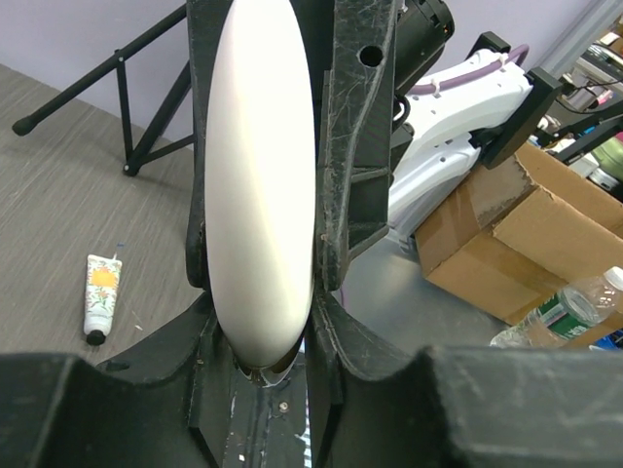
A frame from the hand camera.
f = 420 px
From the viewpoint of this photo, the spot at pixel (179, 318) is 10.2 cm away.
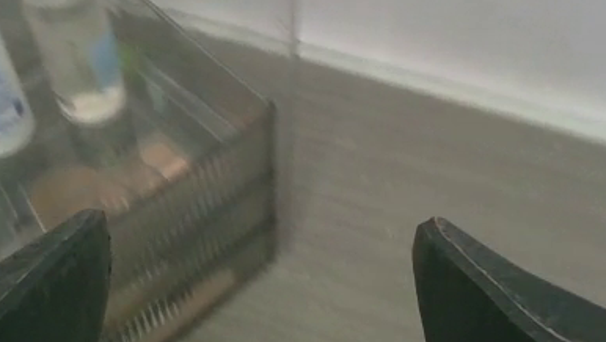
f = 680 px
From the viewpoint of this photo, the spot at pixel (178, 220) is 35.4 cm away.
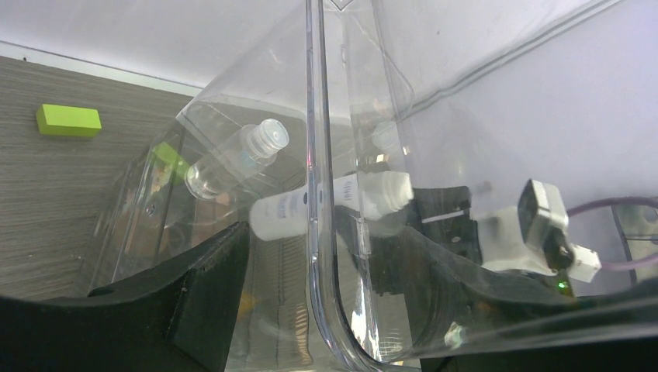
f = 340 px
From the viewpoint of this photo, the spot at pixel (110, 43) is 41.8 cm away.
